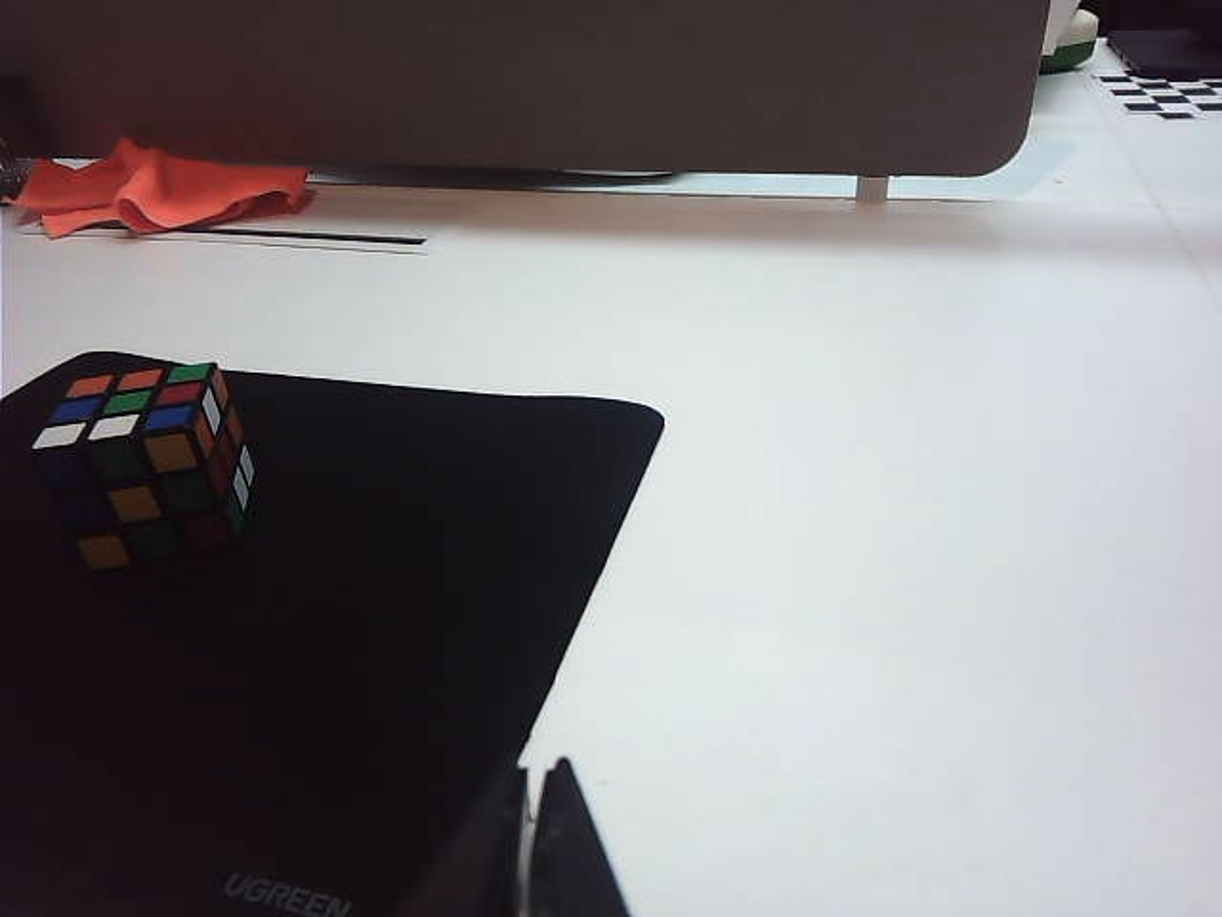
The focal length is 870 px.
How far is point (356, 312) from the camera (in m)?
0.56
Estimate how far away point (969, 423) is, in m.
0.41
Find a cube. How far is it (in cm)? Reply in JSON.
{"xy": [142, 453], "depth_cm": 32.4}
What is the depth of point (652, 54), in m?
0.65
